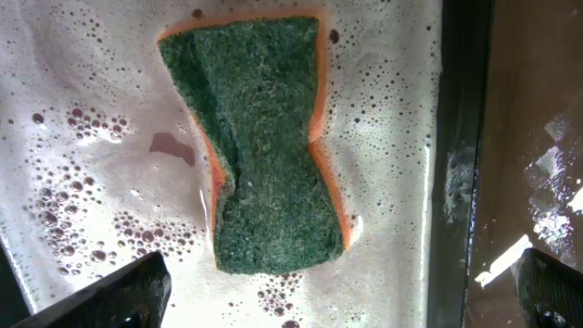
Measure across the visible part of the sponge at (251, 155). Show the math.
Actual size ≈ 8.8 cm
Opposite edges: (237, 22), (265, 272)
Size in the image = √((265 − 237)² + (272 − 22)²) = 252 px
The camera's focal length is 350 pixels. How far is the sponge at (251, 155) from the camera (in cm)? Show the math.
Distance = focal length × actual size / size in the image = 350 × 8.8 / 252 = 12.2 cm
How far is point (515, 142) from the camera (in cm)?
15.0
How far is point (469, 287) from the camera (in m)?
0.17
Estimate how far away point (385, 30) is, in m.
0.12
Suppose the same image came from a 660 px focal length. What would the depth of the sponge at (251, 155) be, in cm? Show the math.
Distance = focal length × actual size / size in the image = 660 × 8.8 / 252 = 23.0 cm
